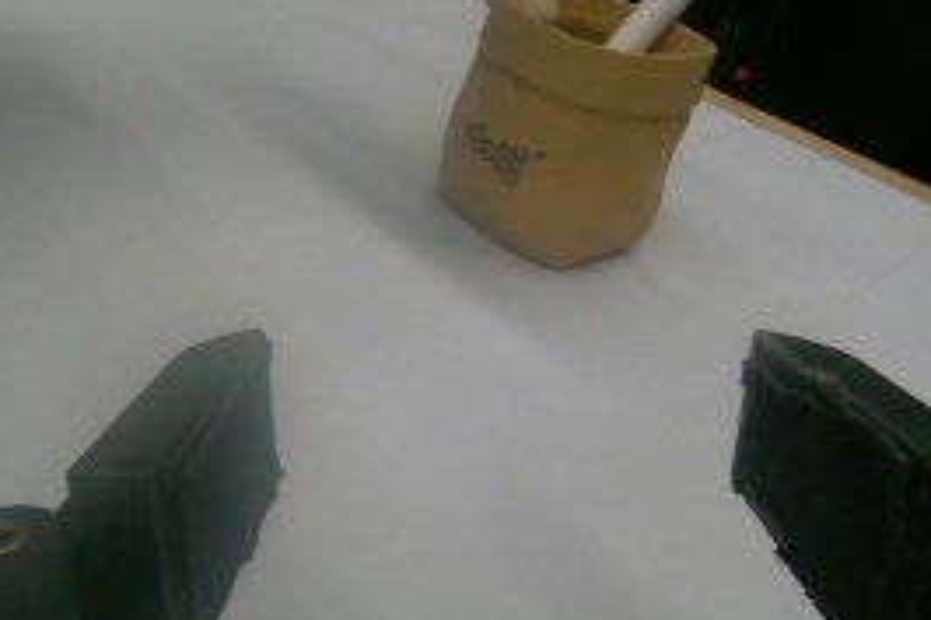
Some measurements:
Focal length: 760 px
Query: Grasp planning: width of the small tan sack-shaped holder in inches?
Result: 3.0 inches
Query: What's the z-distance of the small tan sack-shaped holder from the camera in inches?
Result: 9.4 inches
